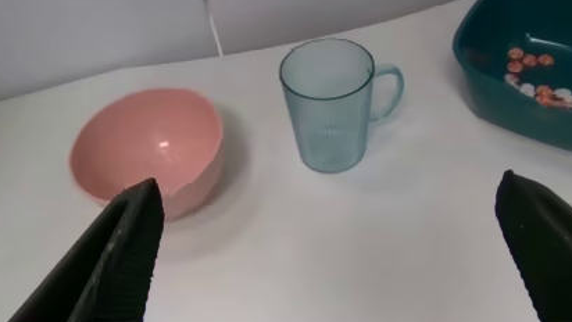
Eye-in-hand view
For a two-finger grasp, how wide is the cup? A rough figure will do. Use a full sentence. The span of the cup from edge to edge is 8 cm.
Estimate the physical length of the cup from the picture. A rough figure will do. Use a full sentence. From one end to the other, the cup is roughly 12 cm.
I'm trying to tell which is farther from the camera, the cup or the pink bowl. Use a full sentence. Of the cup and the pink bowl, the one farther from the camera is the pink bowl.
